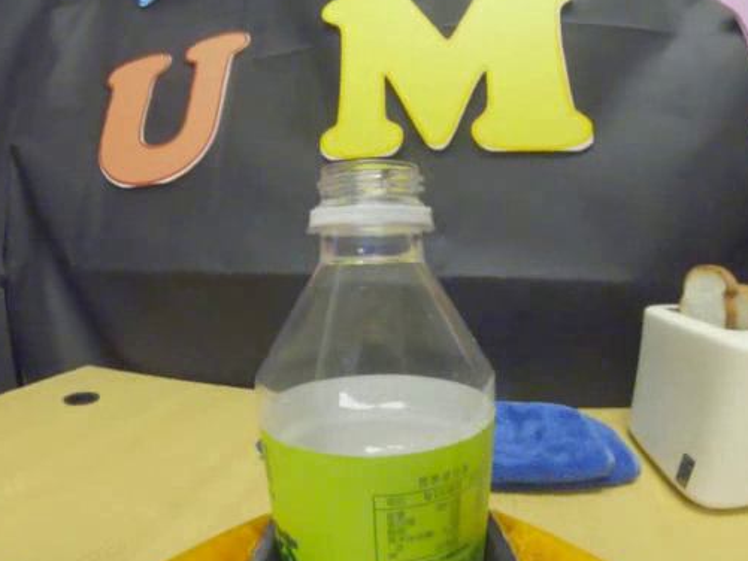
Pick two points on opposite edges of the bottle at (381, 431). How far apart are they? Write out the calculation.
True size ≈ 5.1 cm
Opposite edges: (262, 431), (491, 431)
Size in pixels = 491 - 262 = 229 px
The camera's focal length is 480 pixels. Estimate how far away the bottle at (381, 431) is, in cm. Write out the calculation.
Depth = focal length · true size / size in pixels = 480 · 5.1 / 229 = 10.7 cm
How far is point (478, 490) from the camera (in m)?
0.103
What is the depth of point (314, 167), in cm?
62.6
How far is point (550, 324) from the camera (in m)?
0.550
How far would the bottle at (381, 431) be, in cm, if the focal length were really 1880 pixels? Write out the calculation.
Depth = focal length · true size / size in pixels = 1880 · 5.1 / 229 = 41.9 cm
